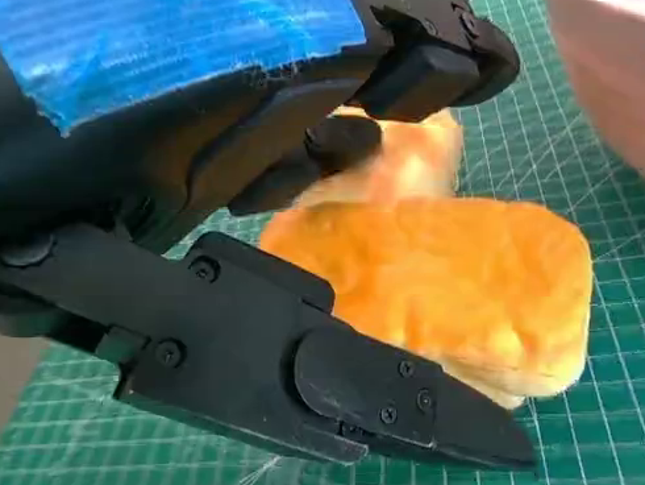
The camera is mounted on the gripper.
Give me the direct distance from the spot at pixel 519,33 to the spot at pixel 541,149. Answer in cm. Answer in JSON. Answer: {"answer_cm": 11.2}
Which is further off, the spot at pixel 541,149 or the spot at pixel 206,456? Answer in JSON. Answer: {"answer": "spot at pixel 541,149"}
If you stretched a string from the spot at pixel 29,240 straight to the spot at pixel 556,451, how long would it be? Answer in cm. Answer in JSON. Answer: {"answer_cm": 14.6}
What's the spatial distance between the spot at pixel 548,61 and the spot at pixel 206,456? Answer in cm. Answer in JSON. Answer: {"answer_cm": 25.8}
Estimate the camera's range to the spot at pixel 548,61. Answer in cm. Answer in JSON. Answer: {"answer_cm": 27.8}
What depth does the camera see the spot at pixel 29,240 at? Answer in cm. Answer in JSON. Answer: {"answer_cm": 6.2}
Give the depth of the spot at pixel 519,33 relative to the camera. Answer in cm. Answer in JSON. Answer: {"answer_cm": 30.6}
